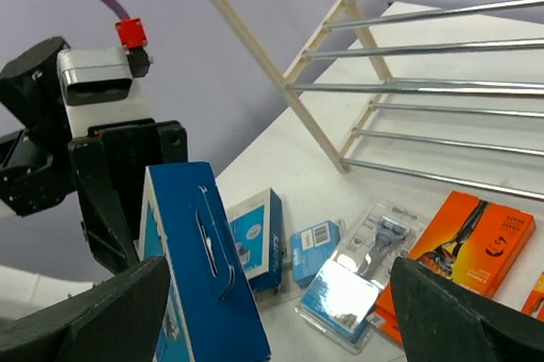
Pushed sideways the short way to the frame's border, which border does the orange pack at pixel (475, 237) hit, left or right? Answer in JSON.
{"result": "right"}
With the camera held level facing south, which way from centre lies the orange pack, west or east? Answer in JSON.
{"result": "west"}
